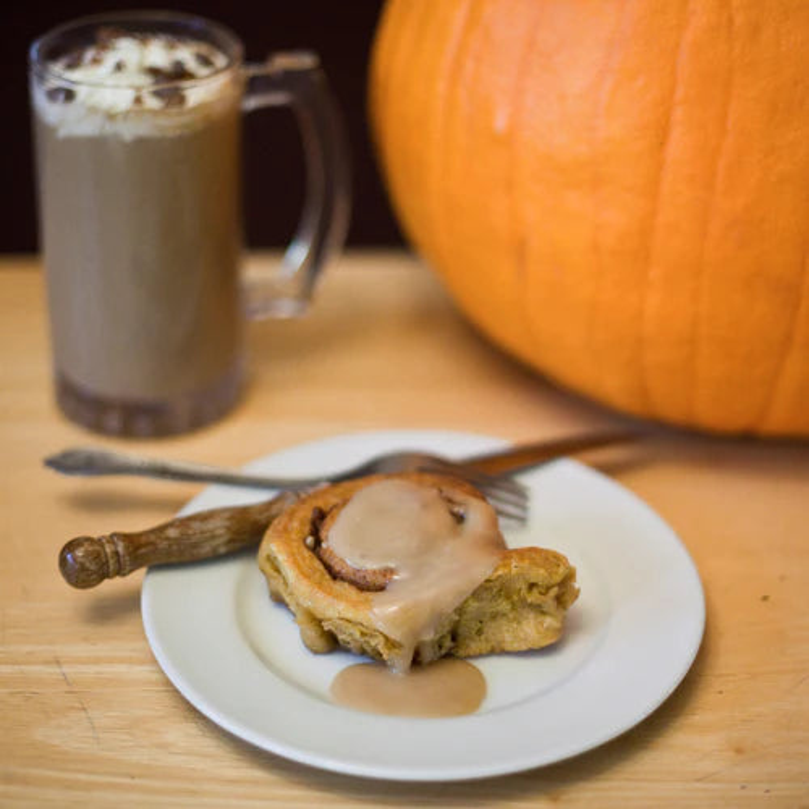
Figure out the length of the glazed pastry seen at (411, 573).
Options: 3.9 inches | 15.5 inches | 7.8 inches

3.9 inches

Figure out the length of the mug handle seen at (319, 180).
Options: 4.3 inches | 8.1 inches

4.3 inches

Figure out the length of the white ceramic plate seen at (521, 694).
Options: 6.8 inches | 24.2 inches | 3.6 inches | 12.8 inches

6.8 inches

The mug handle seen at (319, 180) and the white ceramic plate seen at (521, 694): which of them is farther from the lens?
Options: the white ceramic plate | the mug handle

the mug handle

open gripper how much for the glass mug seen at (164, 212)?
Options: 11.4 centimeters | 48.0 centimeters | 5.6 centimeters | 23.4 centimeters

11.4 centimeters

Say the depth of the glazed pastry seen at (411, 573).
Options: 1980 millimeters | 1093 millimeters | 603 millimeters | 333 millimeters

603 millimeters

